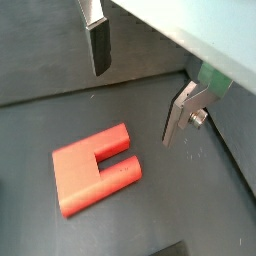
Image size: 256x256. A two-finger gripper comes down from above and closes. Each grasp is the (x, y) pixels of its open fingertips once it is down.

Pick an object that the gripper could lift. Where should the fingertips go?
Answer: [[95, 133], [100, 216]]

